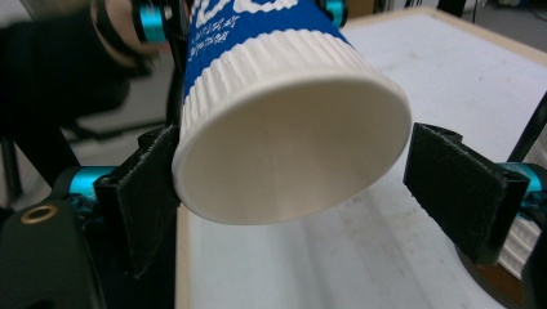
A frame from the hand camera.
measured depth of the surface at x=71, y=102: 0.329m.
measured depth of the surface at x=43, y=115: 0.335m.
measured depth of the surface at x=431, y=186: 0.089m.
